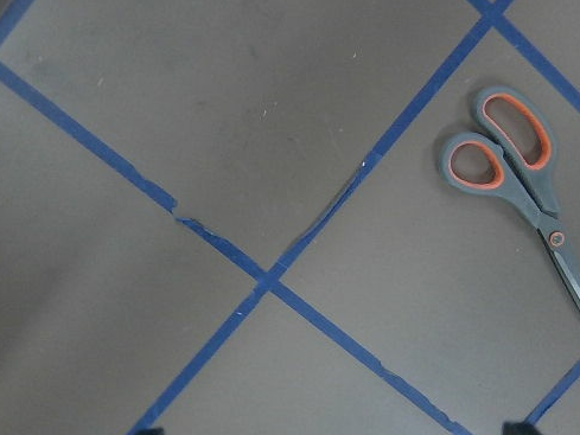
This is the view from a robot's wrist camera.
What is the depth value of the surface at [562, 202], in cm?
approximately 40.2 cm
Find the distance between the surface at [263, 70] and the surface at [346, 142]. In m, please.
approximately 0.074 m
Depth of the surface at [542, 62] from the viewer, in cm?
approximately 38.4 cm
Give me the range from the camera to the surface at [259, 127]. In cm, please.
approximately 37.5 cm
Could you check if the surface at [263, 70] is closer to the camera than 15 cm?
no
